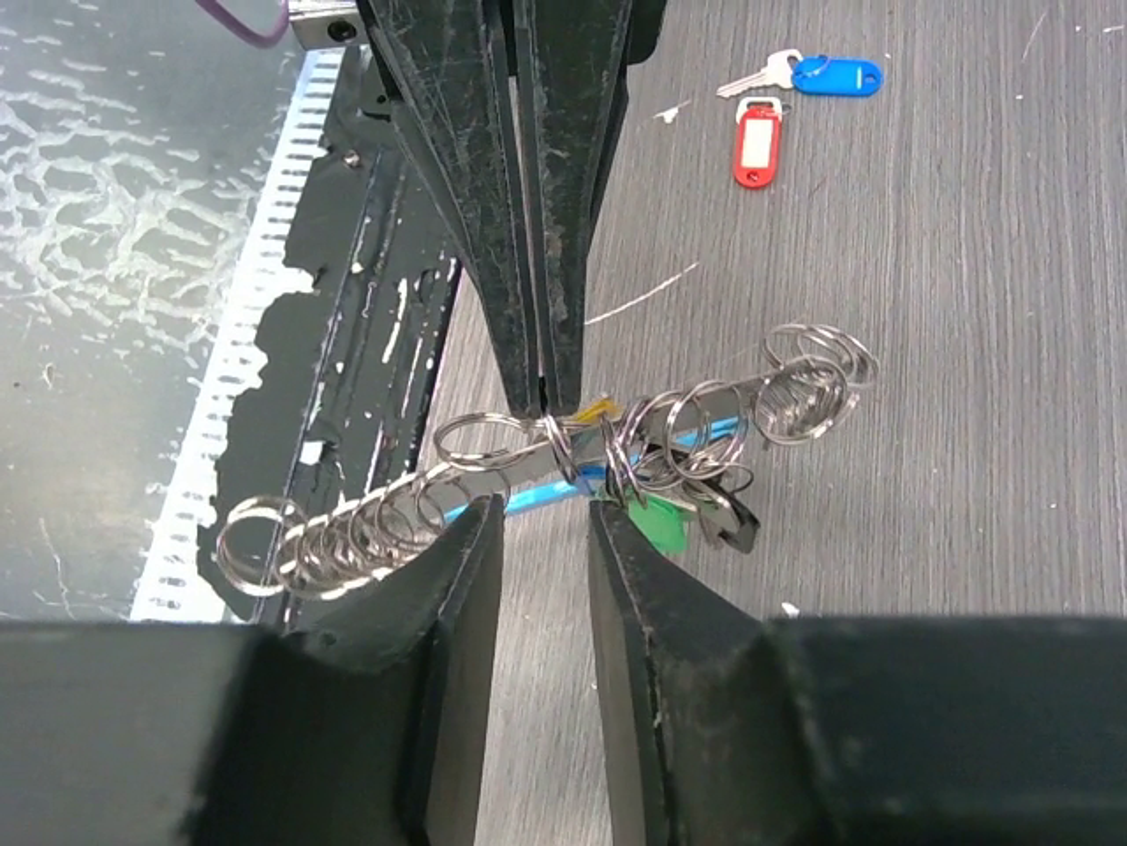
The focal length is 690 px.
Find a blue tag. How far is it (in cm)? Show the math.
Location: (819, 74)
Edge pixels: (793, 74), (881, 78)
Span in pixels = √((881 − 793)² + (78 − 74)²) = 88 px
True span ≈ 4.9 cm
Depth = focal length × true span ÷ span in pixels = 690 × 4.9 ÷ 88 = 38.4 cm
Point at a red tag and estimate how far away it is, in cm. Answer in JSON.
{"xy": [758, 136], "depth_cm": 37.9}
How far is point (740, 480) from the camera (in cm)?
33.5
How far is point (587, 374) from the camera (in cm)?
35.8
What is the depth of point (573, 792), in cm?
30.7
